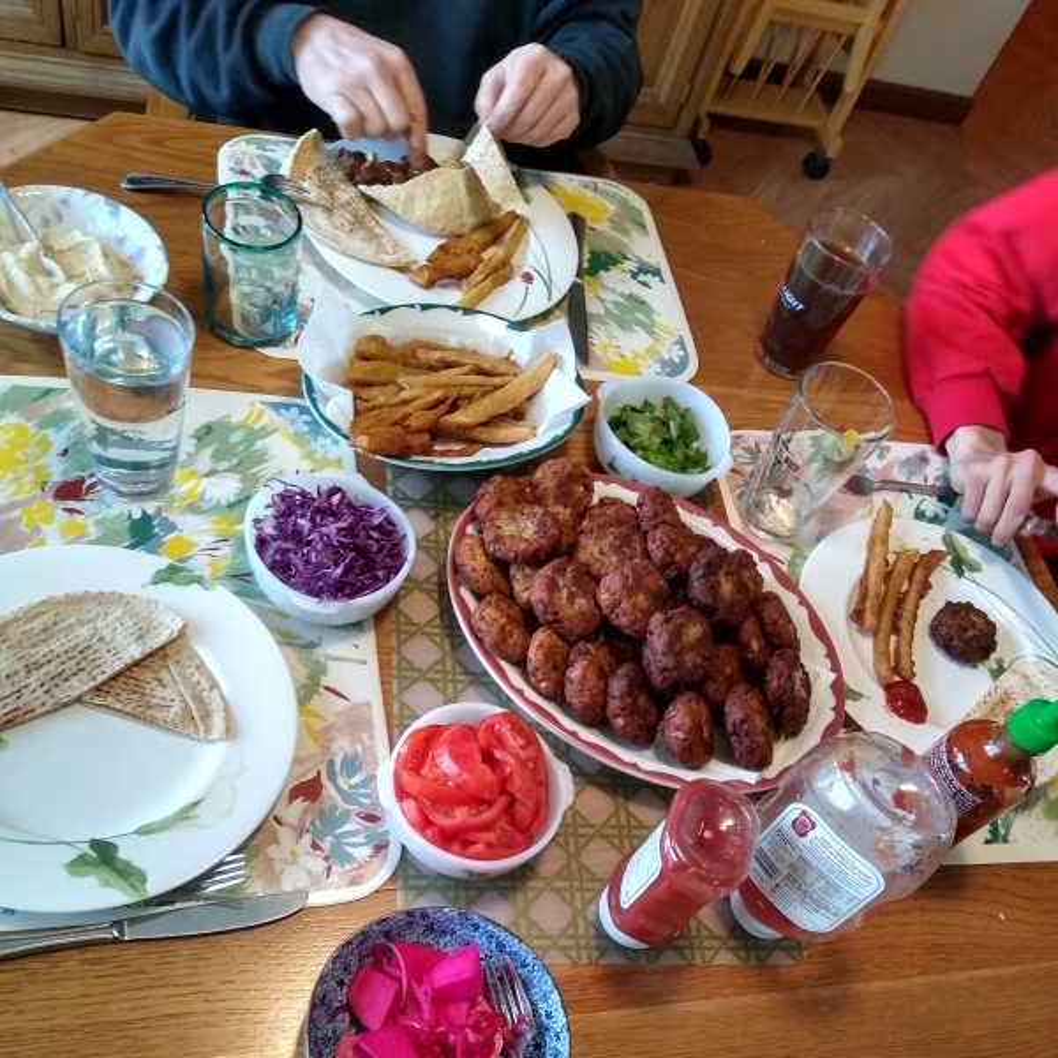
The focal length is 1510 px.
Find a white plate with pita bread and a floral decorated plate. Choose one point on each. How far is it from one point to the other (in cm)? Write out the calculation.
White plate with pita bread: at (415, 244), depth ~ 136.7 cm
Floral decorated plate: at (531, 260), depth ~ 139.0 cm
Difference in the image plane ~ 10.6 cm
Depth difference = 139.0 - 136.7 = 2.3 cm
Straight-line distance = sqrt(difference in the image plane**2 + depth difference**2) = sqrt(10.6**2 + 2.3**2) = 10.8 cm
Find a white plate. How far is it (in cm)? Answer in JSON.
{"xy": [656, 757], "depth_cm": 106.2}
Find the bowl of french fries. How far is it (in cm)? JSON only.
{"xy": [439, 383], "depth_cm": 122.2}
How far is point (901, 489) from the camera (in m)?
1.355
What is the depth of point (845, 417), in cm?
136.3
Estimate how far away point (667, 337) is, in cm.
140.3
